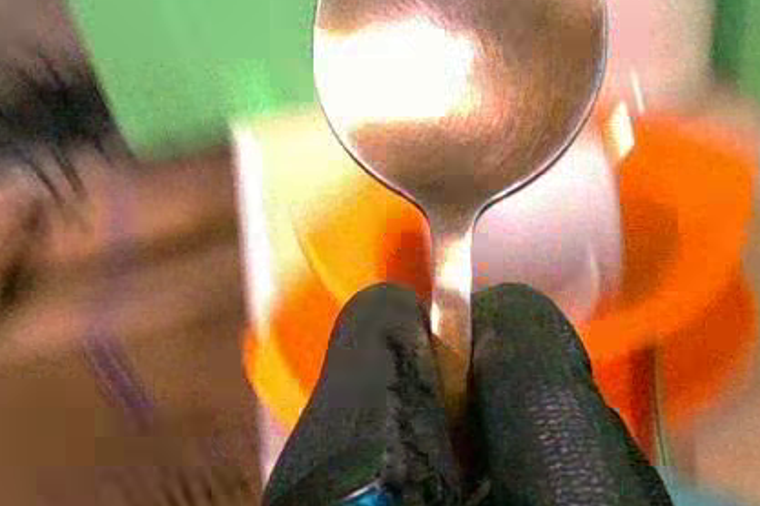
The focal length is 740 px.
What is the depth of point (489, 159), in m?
0.11
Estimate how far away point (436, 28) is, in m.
0.11
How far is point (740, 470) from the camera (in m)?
0.24
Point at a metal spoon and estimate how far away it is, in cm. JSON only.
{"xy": [460, 24], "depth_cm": 11.1}
